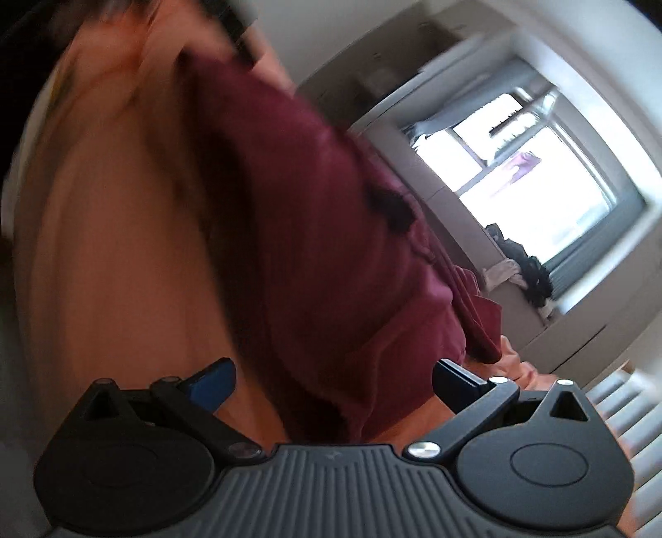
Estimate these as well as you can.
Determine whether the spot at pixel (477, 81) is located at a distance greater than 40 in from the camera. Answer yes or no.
Yes
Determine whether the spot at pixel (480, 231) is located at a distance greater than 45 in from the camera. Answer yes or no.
Yes
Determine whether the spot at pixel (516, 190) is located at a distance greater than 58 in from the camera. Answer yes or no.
Yes
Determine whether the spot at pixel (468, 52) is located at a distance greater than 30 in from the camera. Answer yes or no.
Yes
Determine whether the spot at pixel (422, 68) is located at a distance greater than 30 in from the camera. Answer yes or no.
Yes
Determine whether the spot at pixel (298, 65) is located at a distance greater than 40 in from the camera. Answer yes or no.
Yes
